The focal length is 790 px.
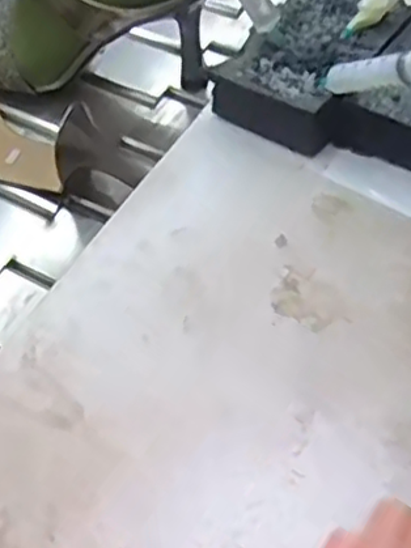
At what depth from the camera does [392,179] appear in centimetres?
46.3

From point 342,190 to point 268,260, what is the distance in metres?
0.066

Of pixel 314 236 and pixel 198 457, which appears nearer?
pixel 198 457

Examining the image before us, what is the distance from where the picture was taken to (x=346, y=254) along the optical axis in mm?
433

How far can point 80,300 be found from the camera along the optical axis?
0.422m

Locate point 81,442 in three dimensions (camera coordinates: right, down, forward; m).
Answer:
(-0.059, 0.080, 0.371)

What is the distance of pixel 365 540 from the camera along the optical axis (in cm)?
14.8

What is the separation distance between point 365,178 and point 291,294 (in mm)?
95

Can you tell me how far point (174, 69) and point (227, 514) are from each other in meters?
0.379

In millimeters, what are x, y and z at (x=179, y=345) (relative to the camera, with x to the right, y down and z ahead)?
(-13, 37, 401)

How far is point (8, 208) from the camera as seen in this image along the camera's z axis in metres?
0.548

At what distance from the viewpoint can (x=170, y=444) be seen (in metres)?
0.367

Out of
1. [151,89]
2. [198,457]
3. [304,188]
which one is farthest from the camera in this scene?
[151,89]

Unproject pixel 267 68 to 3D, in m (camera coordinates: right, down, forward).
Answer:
(0.038, -0.126, 0.484)

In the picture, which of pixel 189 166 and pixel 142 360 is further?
pixel 189 166

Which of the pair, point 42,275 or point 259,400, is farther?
point 42,275

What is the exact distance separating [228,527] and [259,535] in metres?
0.014

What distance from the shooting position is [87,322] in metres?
0.412

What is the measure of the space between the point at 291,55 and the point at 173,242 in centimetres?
14.6

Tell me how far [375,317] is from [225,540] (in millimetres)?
143

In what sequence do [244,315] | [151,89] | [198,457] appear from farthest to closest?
[151,89] > [244,315] > [198,457]

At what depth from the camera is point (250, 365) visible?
391 millimetres

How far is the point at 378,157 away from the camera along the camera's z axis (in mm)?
471
